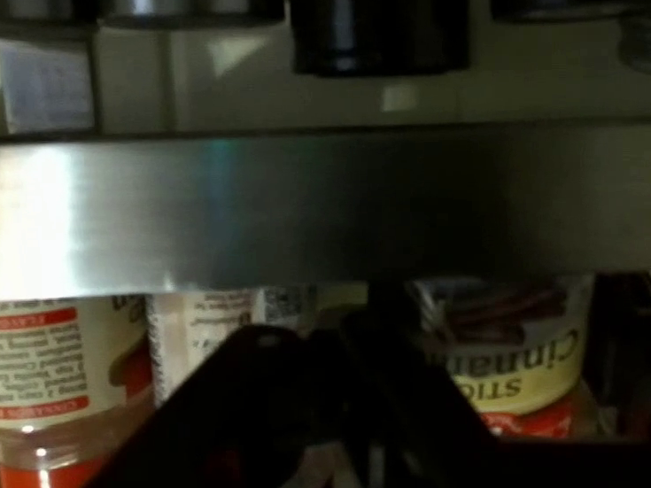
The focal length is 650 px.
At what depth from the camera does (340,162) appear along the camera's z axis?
0.101m

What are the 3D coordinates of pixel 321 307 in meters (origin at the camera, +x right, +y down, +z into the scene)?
(-0.001, 0.015, 0.152)

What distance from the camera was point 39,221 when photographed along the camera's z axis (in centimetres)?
10.3

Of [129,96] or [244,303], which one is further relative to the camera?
[129,96]

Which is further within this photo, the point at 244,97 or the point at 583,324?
the point at 244,97

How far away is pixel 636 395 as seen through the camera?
0.375 ft

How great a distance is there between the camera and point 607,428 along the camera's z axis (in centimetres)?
16.0

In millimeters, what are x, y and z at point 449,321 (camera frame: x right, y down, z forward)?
(25, 16, 130)

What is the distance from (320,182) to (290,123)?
8.1cm

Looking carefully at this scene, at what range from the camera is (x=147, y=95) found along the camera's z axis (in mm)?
179

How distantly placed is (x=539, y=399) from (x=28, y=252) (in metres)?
0.102

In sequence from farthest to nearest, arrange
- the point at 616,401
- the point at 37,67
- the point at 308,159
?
the point at 37,67, the point at 616,401, the point at 308,159

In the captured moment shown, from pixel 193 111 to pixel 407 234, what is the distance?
97mm

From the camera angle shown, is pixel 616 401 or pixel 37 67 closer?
pixel 616 401

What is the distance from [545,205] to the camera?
0.335 feet

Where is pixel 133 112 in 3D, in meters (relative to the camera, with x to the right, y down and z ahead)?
(-0.052, -0.036, 0.180)

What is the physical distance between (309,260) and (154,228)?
2.5 centimetres

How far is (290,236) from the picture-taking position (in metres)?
0.103

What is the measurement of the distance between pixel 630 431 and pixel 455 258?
0.160 ft

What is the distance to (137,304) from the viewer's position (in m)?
0.160

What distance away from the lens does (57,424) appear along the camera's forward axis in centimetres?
15.1

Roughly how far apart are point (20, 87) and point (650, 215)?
15.7 centimetres

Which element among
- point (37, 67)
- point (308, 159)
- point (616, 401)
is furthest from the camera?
point (37, 67)
